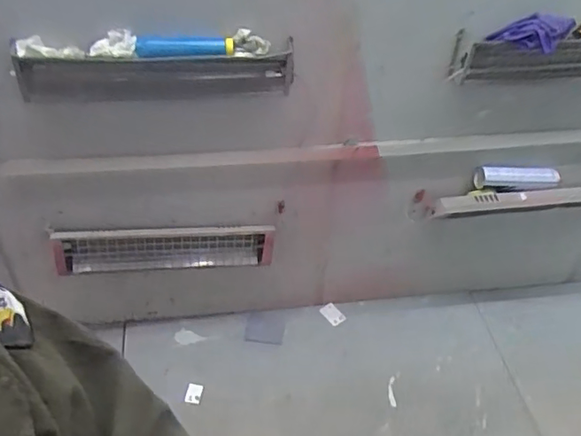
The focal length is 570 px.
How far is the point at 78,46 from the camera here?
1.273m

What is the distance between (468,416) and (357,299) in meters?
0.556

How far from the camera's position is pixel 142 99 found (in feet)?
4.497

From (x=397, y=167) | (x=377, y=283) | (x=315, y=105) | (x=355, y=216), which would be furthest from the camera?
(x=377, y=283)

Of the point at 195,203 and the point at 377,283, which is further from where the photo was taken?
the point at 377,283

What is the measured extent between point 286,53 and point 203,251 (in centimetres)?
63.9

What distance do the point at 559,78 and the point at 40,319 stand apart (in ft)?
4.897

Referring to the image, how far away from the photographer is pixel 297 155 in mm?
1600

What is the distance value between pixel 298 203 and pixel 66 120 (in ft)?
2.336

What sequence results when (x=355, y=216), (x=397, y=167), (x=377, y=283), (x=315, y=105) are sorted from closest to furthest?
(x=315, y=105) → (x=397, y=167) → (x=355, y=216) → (x=377, y=283)

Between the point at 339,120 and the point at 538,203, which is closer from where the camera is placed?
the point at 339,120

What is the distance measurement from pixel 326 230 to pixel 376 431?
2.076ft

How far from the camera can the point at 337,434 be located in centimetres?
166.1

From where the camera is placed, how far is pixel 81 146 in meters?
1.431

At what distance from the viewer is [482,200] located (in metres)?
1.716

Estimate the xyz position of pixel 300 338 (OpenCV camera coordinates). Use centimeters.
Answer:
(3.5, 41.2, 192.8)

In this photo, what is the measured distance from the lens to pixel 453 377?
72.42 inches

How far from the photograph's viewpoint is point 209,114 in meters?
1.457

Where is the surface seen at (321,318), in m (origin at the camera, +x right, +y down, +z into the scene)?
(0.109, 0.350, 1.970)

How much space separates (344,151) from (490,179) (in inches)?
18.62

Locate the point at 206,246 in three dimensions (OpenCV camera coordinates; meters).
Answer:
(-0.247, 0.085, 1.668)

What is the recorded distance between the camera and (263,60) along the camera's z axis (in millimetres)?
1335

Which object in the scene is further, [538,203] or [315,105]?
[538,203]
